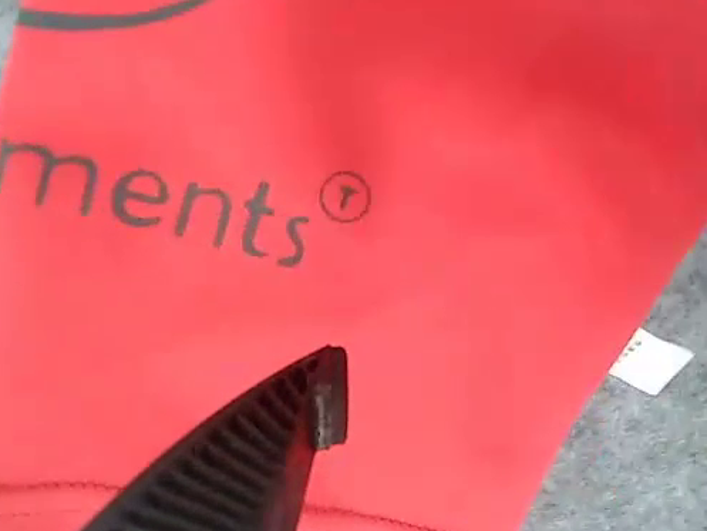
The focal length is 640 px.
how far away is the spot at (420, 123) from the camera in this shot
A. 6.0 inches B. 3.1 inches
A. 6.0 inches

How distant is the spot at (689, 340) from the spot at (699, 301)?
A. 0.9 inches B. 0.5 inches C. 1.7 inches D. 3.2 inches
B. 0.5 inches

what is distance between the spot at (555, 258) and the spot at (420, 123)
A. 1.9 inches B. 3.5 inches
A. 1.9 inches

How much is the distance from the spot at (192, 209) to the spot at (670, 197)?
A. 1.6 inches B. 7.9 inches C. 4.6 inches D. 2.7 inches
C. 4.6 inches

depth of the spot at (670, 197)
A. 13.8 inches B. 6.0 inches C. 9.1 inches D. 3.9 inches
B. 6.0 inches

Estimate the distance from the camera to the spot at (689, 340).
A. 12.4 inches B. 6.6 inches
B. 6.6 inches

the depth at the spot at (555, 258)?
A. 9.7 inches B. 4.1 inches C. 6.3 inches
C. 6.3 inches

